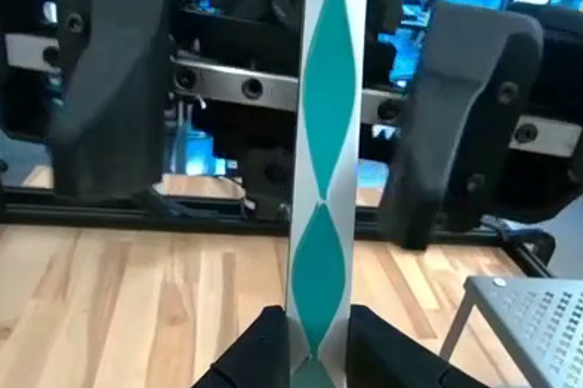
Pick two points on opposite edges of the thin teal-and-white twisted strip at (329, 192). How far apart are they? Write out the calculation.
Actual span ~ 1.1 cm
Edges: (293, 191), (353, 194)
Span in pixels = sqrt((353 - 293)**2 + (194 - 191)**2) = 60 px
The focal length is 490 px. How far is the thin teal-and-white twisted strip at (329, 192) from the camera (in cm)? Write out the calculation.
Distance from the camera = focal length * actual span / span in pixels = 490 * 1.1 / 60 = 9.0 cm
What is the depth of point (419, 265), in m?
0.655
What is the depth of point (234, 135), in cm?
15.5
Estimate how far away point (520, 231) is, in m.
0.713
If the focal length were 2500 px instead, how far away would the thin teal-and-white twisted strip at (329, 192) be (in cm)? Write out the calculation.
Distance from the camera = focal length * actual span / span in pixels = 2500 * 1.1 / 60 = 45.8 cm
